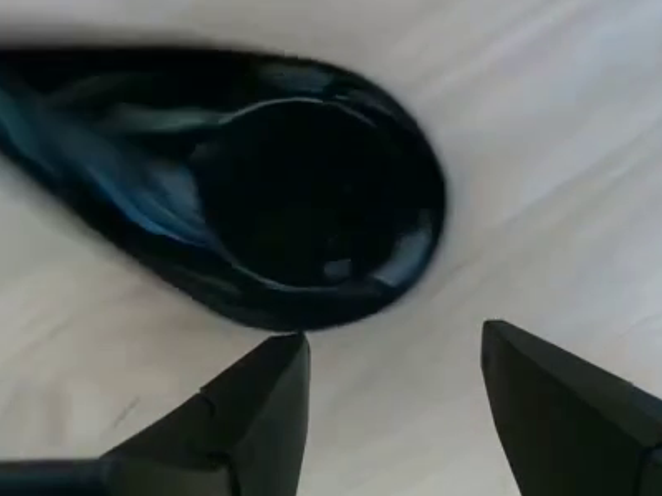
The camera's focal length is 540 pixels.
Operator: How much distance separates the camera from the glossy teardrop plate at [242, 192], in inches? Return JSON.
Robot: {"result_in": 4.1}
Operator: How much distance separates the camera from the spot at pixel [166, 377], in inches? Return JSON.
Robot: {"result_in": 4.7}
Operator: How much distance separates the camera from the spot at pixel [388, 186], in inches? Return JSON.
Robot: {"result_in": 4.3}
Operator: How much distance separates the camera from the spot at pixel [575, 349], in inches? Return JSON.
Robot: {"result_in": 5.3}
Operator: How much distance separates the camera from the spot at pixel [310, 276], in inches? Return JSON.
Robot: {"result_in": 4.4}
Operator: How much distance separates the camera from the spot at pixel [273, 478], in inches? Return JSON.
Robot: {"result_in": 3.0}
